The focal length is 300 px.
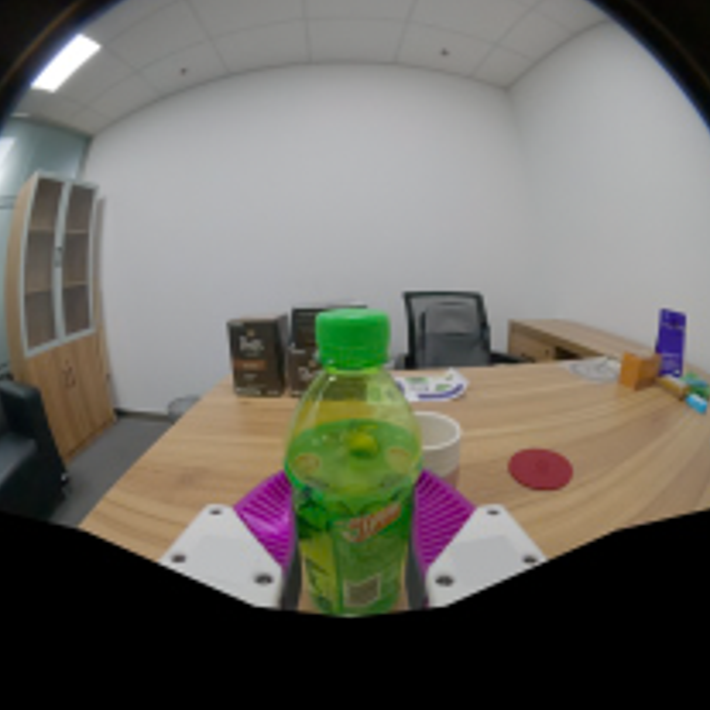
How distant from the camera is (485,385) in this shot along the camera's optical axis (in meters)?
0.576

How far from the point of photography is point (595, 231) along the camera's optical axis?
107.4cm

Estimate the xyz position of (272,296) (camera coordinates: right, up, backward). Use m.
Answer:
(-0.491, 0.346, -1.720)

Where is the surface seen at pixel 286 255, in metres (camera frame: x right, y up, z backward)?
(-0.403, 0.583, -1.663)

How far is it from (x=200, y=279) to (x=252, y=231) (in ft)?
1.474

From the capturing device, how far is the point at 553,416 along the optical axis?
411 millimetres

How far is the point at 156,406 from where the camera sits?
6.109 ft

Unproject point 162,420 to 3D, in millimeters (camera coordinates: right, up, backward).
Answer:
(-1453, -508, -1895)

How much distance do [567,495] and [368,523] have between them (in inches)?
10.88

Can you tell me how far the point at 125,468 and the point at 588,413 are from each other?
2070mm

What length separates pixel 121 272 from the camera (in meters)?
1.622

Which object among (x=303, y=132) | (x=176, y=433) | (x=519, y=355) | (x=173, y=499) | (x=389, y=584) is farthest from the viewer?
(x=303, y=132)

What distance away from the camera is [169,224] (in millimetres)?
1567

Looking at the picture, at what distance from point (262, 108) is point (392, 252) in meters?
1.362

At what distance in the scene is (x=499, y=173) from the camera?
61.14 inches

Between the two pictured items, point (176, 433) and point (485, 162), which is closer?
point (176, 433)

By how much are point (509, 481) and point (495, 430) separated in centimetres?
12.5

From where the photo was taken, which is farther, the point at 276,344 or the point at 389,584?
the point at 276,344

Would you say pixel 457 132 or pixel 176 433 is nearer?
pixel 176 433

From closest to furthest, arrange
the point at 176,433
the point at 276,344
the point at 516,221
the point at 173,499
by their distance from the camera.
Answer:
the point at 173,499 → the point at 176,433 → the point at 276,344 → the point at 516,221

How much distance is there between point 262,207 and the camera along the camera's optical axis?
5.193ft

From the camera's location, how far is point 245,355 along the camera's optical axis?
52.9 cm

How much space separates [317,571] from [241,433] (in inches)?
13.29
